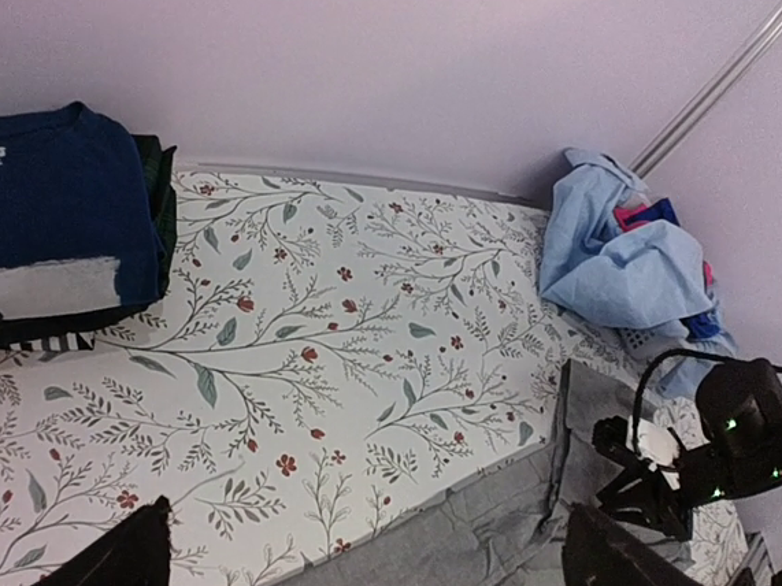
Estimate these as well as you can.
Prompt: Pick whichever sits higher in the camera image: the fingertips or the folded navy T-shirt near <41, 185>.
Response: In the camera image, the folded navy T-shirt near <41, 185> appears higher than the fingertips.

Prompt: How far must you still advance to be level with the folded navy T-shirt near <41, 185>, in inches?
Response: The gripper's remaining advance to be level with the folded navy T-shirt near <41, 185> is 9.1 in.

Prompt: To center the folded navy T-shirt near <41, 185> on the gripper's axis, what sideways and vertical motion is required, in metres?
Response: To line the gripper up with the folded navy T-shirt near <41, 185> in its own frame, it should move 0.243 m to the left and 0.043 m up.

